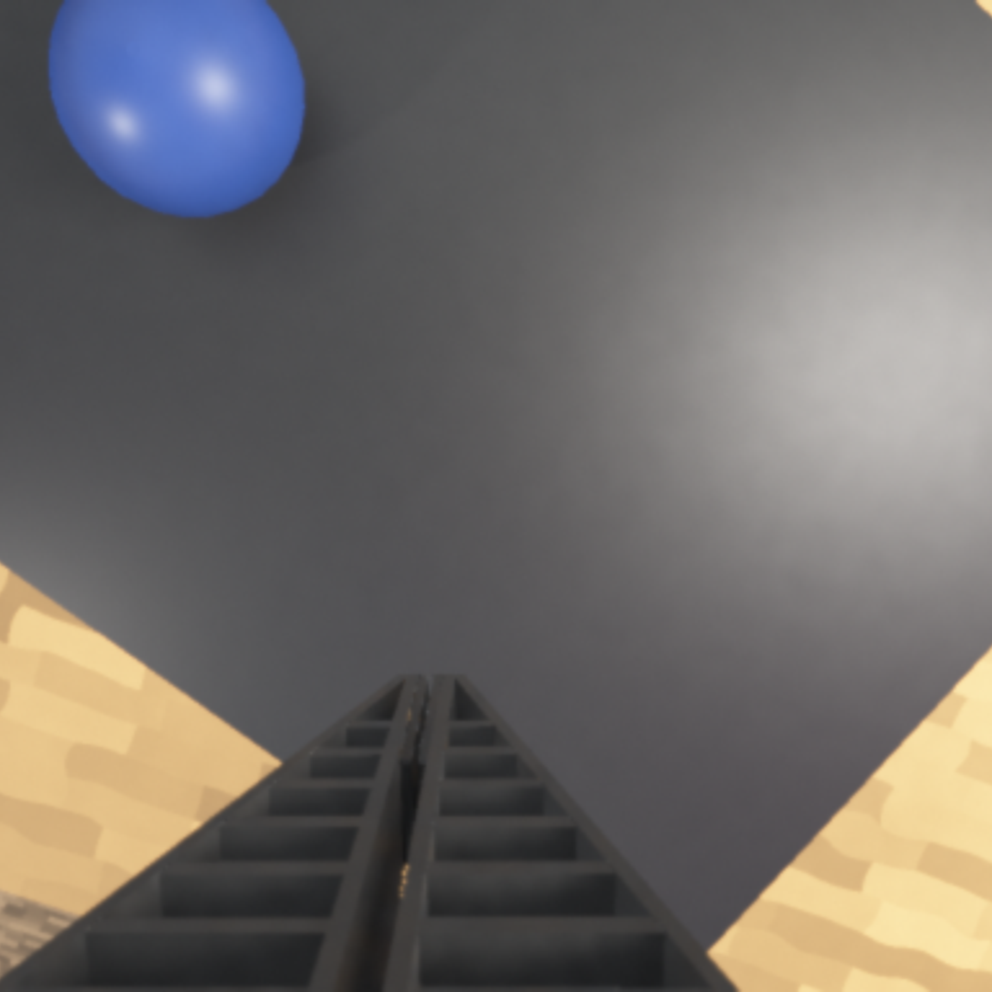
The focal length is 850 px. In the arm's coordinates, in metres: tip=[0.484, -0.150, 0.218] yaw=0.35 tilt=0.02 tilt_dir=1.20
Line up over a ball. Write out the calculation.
Ball: at (179, 99)
Spot straight below the gripper: (462, 502)
Gap right in the picture ≈ -0.066 m
Gap up in the picture ≈ 0.113 m
Picture right, in the arm's axes = (cos(yaw), sin(yaw)) = (cos(0.35), sin(0.35)) = (0.939, 0.343)
Picture up, in the arm's axes = (-sin(yaw), cos(yaw)) = (-0.343, 0.939)
Move = gap right × picture right + gap up × picture up = -0.066 × (0.939, 0.343) + 0.113 × (-0.343, 0.939) = (-0.101, 0.083) m
Target = tip + move = (0.484, -0.150) + (-0.101, 0.083) = (0.383, -0.067) m
Distance to move = √((-0.101)² + 0.083²) = 0.131 m
Lined up before moving (within 0.02 m)? 0.131 ≥ 0.02, so no
